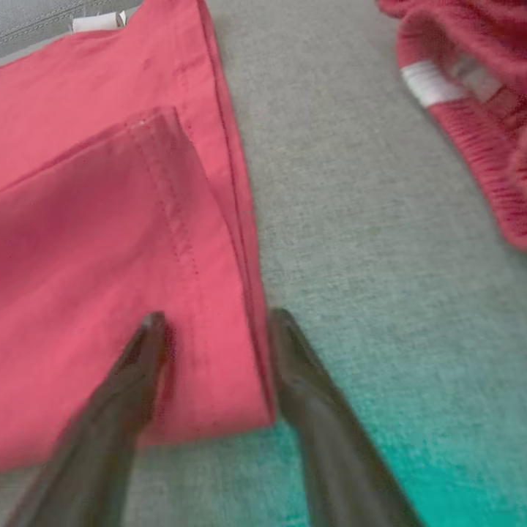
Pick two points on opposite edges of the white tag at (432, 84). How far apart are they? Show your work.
True size ≈ 1.1 cm
Edge pixels: (418, 99), (442, 74)
Apparent size = √((442 − 418)² + (99 − 74)²) = 35 px
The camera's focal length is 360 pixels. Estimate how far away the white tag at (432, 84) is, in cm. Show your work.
Depth = focal length × true size / apparent size = 360 × 1.1 / 35 = 11.3 cm
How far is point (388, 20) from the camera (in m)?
0.156
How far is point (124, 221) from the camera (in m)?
0.112
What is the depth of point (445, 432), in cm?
8.4
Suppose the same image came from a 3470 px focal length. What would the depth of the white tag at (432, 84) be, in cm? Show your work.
Depth = focal length × true size / apparent size = 3470 × 1.1 / 35 = 109.1 cm
